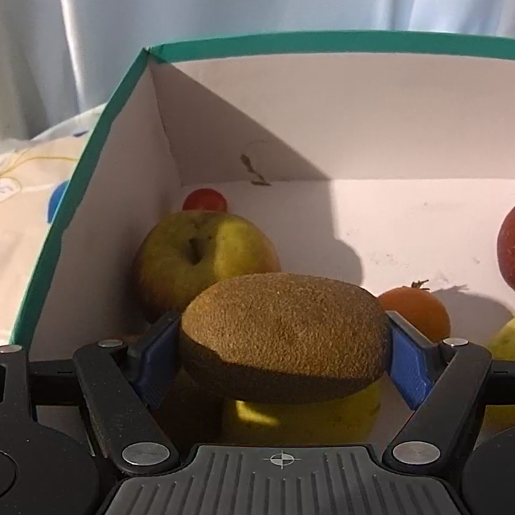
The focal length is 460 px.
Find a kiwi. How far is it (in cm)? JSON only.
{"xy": [285, 337], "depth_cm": 11.7}
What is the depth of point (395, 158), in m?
0.285
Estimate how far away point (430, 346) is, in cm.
10.5
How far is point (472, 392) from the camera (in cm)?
7.6
